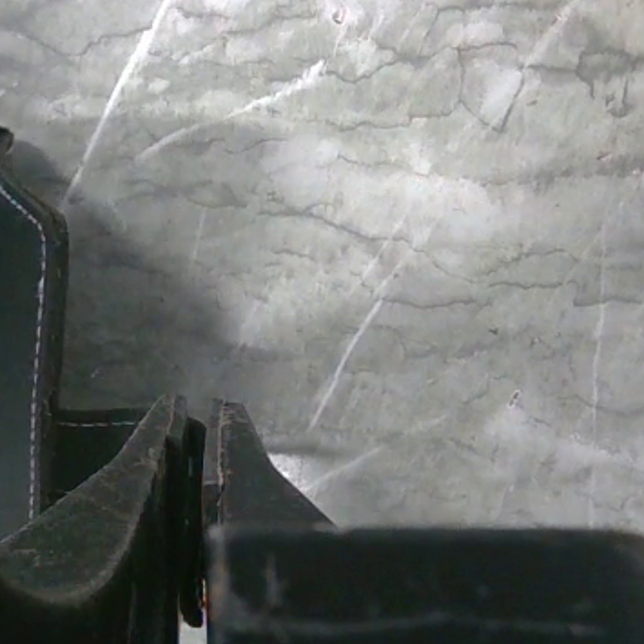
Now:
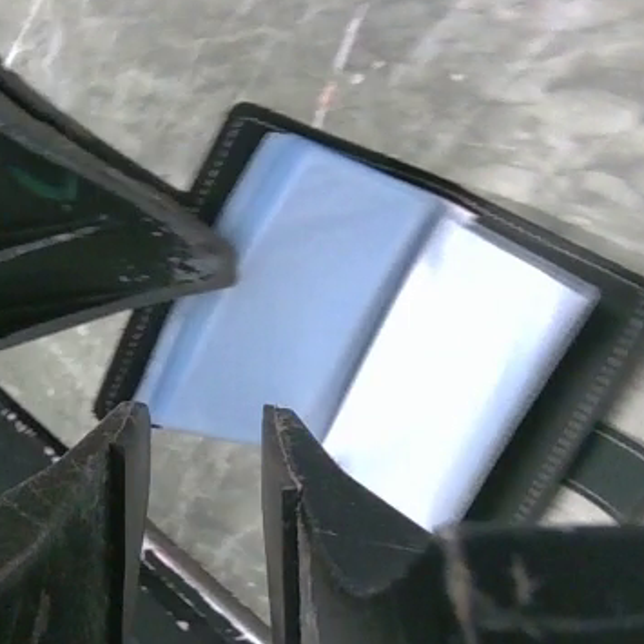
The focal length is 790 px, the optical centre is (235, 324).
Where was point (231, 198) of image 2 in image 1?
moved
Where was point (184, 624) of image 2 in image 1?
out of view
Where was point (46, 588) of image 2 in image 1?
on the gripper
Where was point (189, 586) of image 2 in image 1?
out of view
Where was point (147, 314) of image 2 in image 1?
moved
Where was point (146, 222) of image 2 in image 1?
moved
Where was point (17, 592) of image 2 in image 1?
on the gripper
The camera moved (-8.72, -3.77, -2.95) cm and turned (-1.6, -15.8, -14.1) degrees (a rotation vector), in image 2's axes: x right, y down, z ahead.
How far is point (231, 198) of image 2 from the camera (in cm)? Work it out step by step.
Match in image 1: it moved, so can't triangulate
Depth by eye ≈ 21.1 cm
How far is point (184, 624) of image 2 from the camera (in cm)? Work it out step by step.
Match in image 1: out of view, so can't triangulate
Depth by eye ≈ 32.1 cm
